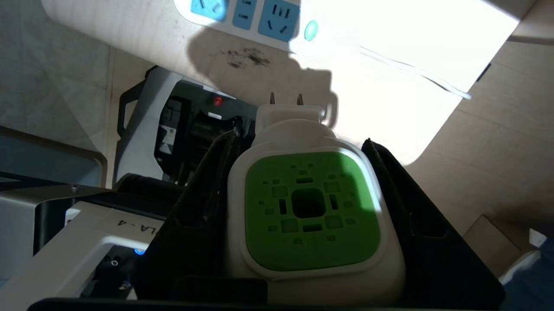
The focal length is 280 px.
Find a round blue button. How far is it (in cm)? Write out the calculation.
Position in the image: (310, 31)
Endpoints: (307, 39), (315, 20)
Span in pixels = √((315 - 307)² + (39 - 20)²) = 21 px
Physical span ≈ 2.0 cm
Distance = focal length · physical span / span in pixels = 280 · 2.0 / 21 = 26.7 cm
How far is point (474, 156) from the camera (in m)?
1.191
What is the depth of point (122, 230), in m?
0.360
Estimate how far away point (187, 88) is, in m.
0.859
